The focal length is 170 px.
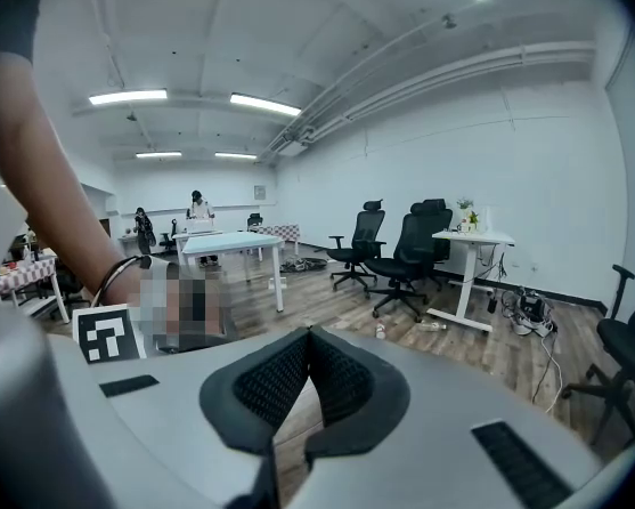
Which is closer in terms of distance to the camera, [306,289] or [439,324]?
[439,324]

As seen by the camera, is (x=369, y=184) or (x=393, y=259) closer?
(x=393, y=259)

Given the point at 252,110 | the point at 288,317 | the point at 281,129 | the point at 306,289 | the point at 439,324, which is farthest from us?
the point at 281,129

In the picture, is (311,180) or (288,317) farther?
(311,180)

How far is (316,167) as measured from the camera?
4379 mm

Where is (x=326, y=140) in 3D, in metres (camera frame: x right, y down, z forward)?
(0.255, -2.907, 3.892)

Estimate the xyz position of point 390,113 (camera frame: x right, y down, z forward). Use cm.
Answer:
(136.4, -253.9, 244.3)

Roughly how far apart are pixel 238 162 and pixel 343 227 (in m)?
4.53

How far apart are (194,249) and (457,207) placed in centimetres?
311.7

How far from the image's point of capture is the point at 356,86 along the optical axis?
7.392 feet

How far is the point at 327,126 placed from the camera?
2.99 metres

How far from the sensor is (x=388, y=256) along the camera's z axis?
3134 mm

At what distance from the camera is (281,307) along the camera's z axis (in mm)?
1709

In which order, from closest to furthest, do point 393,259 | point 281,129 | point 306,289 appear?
point 393,259
point 306,289
point 281,129

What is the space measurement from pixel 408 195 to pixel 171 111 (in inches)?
205.61

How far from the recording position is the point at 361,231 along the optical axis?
243.3 centimetres

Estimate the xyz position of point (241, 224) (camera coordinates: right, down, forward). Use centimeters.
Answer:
(-277.9, -108.2, 585.7)

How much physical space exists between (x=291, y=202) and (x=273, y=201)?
1.13 meters

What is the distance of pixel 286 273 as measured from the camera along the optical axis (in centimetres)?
292.8

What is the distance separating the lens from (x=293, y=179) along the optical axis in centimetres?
536.3

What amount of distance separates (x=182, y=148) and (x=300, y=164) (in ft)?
12.46

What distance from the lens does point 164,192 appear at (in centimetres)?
406.2

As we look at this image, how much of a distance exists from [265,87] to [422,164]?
11.044 feet
